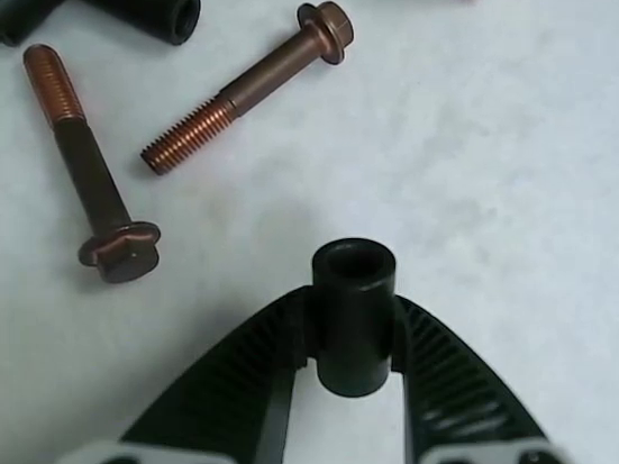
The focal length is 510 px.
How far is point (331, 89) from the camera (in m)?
0.17
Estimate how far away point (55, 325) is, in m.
0.14
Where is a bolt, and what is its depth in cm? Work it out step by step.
Position in the image: (326, 33)
Endpoints: (178, 164), (344, 13)
Span in pixels = √((344 − 178)² + (164 − 13)²) = 224 px
Physical span ≈ 6.9 cm
Distance from the camera = focal length × physical span / span in pixels = 510 × 6.9 / 224 = 15.7 cm
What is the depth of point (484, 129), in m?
0.17
